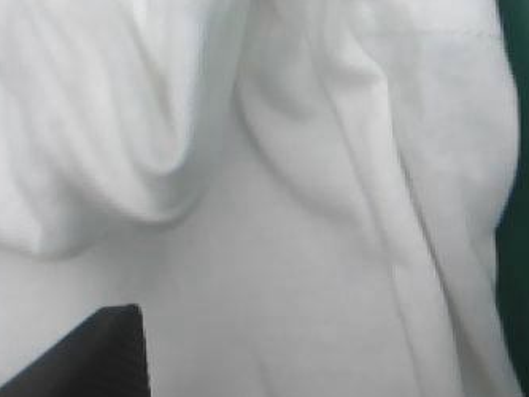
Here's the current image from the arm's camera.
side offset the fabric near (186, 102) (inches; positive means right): -0.9
